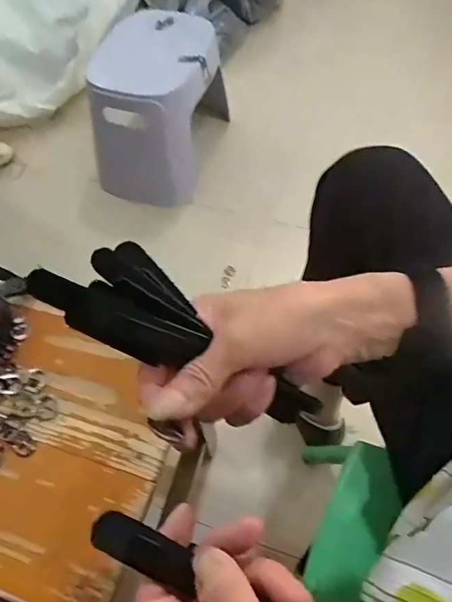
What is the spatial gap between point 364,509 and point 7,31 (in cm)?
140.4

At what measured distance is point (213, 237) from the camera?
1.046 meters

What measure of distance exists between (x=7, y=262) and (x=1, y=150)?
0.262 meters

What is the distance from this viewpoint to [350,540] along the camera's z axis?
1.428ft

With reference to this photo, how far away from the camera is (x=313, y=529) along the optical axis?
0.681 m

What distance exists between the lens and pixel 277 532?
67.2 cm

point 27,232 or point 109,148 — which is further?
point 27,232

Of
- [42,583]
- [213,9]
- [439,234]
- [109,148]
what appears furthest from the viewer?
[213,9]

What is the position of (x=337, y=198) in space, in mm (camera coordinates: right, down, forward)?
(109, -100, 454)

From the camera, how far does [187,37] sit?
97.1 cm

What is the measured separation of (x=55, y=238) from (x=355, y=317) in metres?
0.991

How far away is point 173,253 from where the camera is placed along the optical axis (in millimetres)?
1088

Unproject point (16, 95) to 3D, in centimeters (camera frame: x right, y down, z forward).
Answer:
(-51.1, -50.0, 112.7)

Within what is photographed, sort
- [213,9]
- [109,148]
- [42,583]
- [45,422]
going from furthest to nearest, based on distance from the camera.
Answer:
[213,9], [109,148], [45,422], [42,583]

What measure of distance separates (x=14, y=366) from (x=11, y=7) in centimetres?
122.6

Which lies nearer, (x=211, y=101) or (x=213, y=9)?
(x=211, y=101)

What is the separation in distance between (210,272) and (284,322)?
0.866 m

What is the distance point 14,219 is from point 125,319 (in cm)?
98.9

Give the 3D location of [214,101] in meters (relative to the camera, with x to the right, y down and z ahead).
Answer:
(-0.028, -0.491, 1.148)

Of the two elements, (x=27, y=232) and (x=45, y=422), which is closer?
(x=45, y=422)

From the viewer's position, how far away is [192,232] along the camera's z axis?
1.050 metres

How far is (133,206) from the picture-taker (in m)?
1.046

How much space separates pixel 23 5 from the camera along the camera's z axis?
1.226 meters
